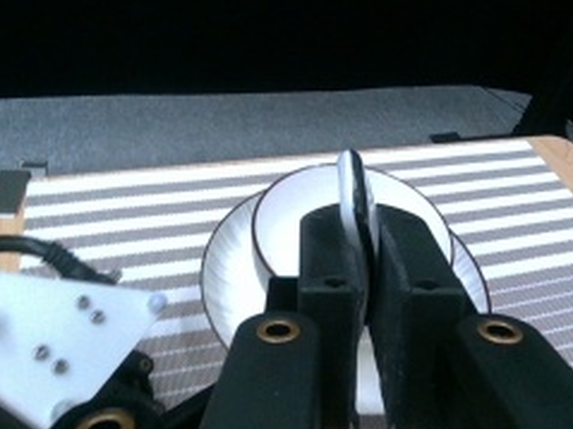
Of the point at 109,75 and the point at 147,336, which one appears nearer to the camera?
the point at 147,336

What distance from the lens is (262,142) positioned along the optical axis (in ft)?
4.639

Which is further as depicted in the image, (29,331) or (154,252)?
(154,252)

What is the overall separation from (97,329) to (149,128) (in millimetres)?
1323

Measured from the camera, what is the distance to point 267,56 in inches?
53.60

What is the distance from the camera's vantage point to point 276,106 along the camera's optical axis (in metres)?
1.534

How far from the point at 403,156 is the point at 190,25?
943 millimetres

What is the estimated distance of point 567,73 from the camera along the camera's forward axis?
1.253m

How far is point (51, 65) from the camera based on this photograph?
4.131 ft

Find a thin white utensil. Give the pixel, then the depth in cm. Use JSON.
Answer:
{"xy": [353, 197], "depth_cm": 10.3}

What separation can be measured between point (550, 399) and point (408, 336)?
0.077 ft

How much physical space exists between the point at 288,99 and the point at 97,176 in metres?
1.211

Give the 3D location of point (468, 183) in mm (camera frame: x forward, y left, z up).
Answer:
(452, -160, 27)

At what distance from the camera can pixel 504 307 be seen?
0.359 meters

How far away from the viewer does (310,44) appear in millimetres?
1360

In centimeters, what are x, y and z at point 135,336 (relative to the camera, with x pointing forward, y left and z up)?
(18.0, 5.2, -4.2)

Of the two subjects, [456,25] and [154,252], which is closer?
[154,252]

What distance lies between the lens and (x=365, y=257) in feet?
0.314
